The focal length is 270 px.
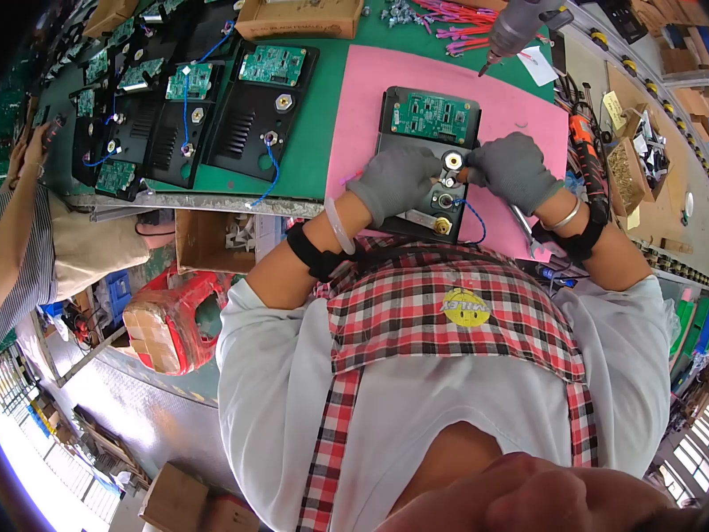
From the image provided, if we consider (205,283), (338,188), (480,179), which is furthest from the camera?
(205,283)

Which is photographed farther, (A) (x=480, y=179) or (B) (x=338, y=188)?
(B) (x=338, y=188)

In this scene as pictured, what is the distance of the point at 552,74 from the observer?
11.54 inches

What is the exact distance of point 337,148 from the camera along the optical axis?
0.341 metres

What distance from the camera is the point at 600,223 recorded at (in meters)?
0.199

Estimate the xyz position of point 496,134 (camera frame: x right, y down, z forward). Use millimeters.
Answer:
(210, -199, 334)

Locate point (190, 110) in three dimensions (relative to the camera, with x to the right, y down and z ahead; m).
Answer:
(-0.253, -0.230, 0.305)

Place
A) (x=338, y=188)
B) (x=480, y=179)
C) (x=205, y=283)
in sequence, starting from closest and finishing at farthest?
(x=480, y=179) < (x=338, y=188) < (x=205, y=283)

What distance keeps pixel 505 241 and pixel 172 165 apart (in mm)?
538

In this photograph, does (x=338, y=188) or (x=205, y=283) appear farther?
(x=205, y=283)

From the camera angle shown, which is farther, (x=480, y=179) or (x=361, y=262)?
(x=361, y=262)

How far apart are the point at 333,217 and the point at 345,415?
19.5cm

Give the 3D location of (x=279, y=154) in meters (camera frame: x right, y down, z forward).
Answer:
(-0.101, -0.146, 0.331)

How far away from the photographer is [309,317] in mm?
267

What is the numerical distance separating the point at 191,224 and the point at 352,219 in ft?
2.273

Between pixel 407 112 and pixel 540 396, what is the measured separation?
1.101 feet

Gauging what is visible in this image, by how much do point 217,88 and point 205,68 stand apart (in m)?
0.043

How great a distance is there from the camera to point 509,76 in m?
0.308

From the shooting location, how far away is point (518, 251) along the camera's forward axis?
1.247ft

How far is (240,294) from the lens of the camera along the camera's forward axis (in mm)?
289

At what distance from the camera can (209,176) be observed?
35.8 cm

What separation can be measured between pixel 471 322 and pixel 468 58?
39.2cm

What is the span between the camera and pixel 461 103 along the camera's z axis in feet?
0.908
